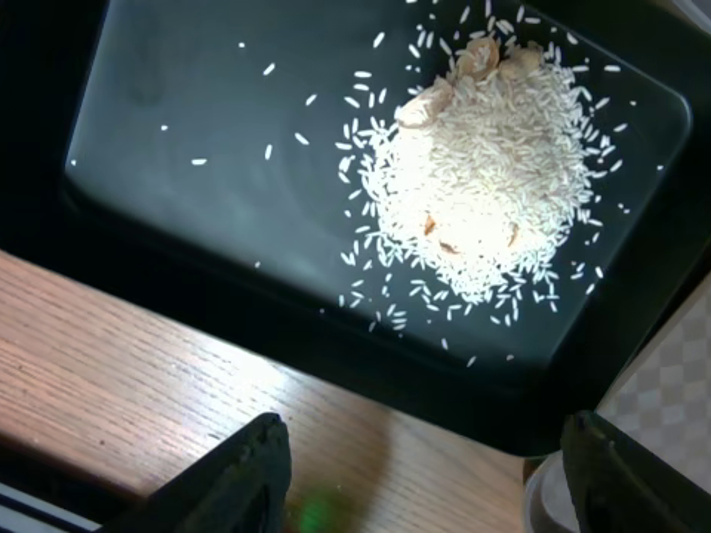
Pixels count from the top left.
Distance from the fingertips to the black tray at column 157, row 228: 7 inches.
